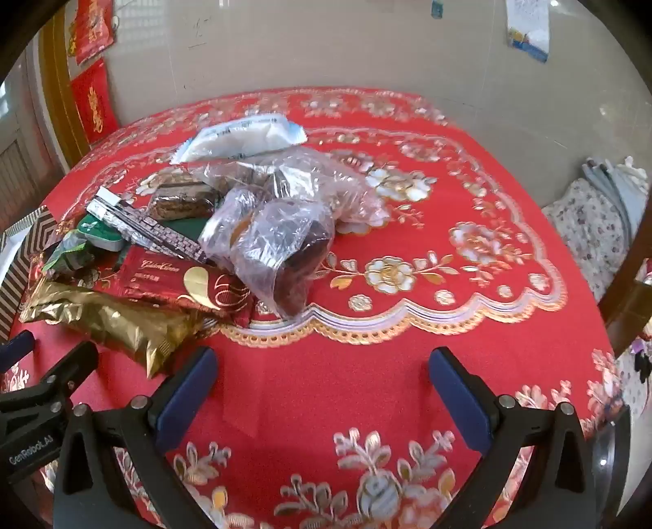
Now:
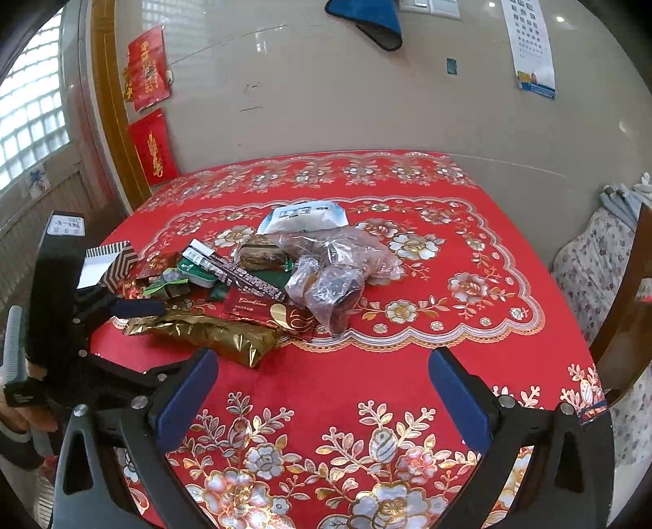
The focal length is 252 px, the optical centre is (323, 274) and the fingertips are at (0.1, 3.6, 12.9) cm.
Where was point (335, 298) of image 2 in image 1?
[281, 257]
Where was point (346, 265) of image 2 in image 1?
[301, 200]
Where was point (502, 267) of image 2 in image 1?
[510, 220]
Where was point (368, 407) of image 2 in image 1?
[350, 440]
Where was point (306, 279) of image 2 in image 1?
[233, 225]
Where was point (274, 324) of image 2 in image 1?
[189, 301]
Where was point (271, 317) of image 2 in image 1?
[185, 289]
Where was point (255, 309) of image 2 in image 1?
[162, 278]
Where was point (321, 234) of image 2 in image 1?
[266, 158]
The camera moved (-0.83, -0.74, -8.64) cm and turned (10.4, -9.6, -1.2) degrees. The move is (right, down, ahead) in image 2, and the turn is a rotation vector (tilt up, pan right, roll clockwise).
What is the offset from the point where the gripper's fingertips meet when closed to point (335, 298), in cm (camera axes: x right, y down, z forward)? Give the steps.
Same point in image 1: (281, 257)
Lens distortion: small
With the camera's turn undone = (281, 257) rotated by (-10.4, 9.6, 1.2) degrees = (324, 302)
Disparity in x = 324 − 335 = -11 px
Pixels from centre = 324 − 323 = 1 px
Depth = (focal length × move right − pixels from centre × move ahead) ÷ disparity = (252 × (-0.83) − 1 × (-8.64)) ÷ (-11) = (-209.16 − (-8.64)) ÷ (-11) = -200.52 ÷ (-11) = 18.2 cm
Right of the camera = (x − centre x) × depth ÷ focal length = (335 − 323) × 18.2 ÷ 252 = 0.9 cm
Down from the camera = (y − centre y) × depth ÷ focal length = (298 − 274) × 18.2 ÷ 252 = 1.7 cm
Offset = (right, down, depth) − fingertips = (0.9, 1.7, 18.2) − (0.1, 3.6, 12.9) = (0.8, -1.9, 5.3) cm
Would closing now pinch that exact spot? no
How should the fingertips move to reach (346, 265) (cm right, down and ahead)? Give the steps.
Same point in image 1: (301, 200)
Lens distortion: too large to triangulate
Estimated depth ≈ 21.7 cm
Right of the camera = (x − centre x) × depth ÷ focal length = (346 − 323) × 21.7 ÷ 252 = 2.0 cm
Down from the camera = (y − centre y) × depth ÷ focal length = (265 − 274) × 21.7 ÷ 252 = -0.8 cm
Offset = (right, down, depth) − fingertips = (2.0, -0.8, 21.7) − (0.1, 3.6, 12.9) = (1.9, -4.4, 8.8) cm
Would closing now pinch that exact spot? no
